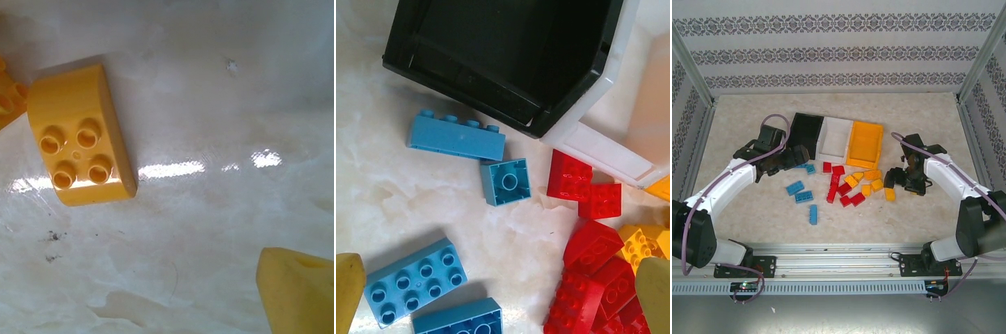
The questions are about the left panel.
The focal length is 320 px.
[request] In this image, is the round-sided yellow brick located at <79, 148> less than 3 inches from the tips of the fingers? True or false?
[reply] true
